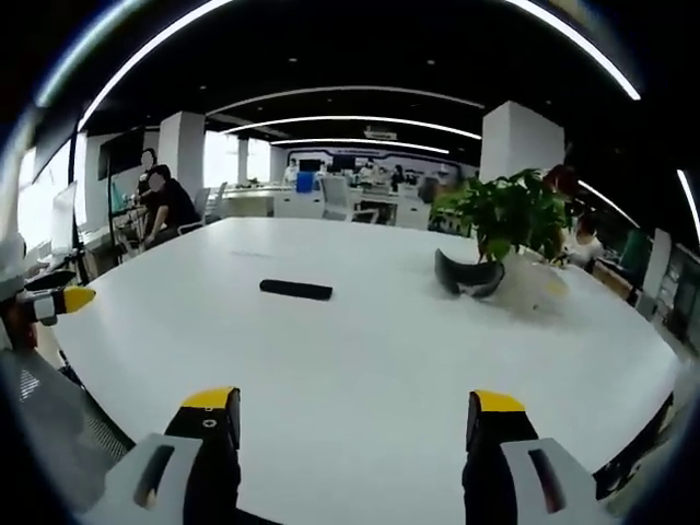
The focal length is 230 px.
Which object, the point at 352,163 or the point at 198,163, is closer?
the point at 198,163

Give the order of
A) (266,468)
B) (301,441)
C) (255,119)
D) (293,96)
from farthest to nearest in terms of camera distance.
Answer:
(255,119)
(293,96)
(301,441)
(266,468)

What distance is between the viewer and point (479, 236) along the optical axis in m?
0.497

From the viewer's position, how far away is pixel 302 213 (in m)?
2.571

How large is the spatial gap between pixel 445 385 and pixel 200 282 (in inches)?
20.79

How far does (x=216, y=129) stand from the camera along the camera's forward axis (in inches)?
130.72

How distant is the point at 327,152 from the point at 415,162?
6.417 ft

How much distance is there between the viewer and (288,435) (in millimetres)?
185

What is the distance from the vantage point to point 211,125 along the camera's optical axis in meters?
3.149

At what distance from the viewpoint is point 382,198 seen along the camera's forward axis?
251.1 cm

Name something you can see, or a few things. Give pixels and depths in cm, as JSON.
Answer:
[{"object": "potted plant", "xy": [506, 218], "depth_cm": 40.8}, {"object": "person", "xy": [165, 202], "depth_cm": 149.6}, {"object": "white tabletop", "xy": [361, 361], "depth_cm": 29.5}, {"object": "black remote control", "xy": [294, 289], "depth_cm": 44.8}]

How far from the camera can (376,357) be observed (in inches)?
11.92

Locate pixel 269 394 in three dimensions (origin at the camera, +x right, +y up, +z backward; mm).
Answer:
(-94, -128, -231)

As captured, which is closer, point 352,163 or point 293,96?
point 293,96

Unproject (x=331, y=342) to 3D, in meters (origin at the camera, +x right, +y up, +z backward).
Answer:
(-0.028, -0.087, -0.324)

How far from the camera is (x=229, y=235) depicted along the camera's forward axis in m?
0.826

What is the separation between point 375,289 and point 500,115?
3114mm

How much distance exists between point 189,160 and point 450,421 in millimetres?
4377
